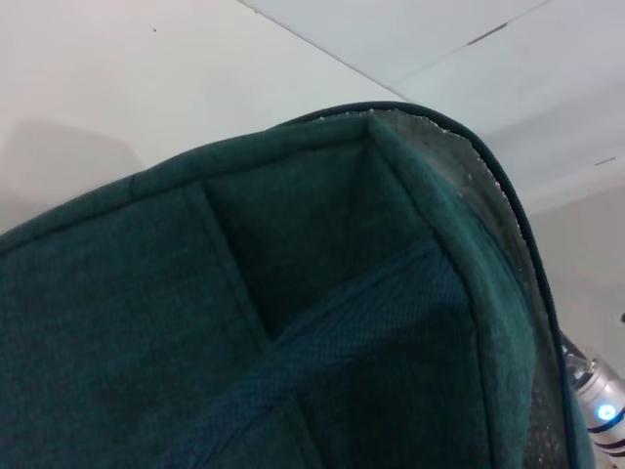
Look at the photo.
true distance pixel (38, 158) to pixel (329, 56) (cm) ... 36.5
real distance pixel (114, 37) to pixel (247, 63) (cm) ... 13.2
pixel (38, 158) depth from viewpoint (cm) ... 29.4
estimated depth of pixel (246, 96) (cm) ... 45.7
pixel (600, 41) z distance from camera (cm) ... 67.8
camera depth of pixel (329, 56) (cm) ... 59.4
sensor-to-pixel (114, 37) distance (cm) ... 36.0
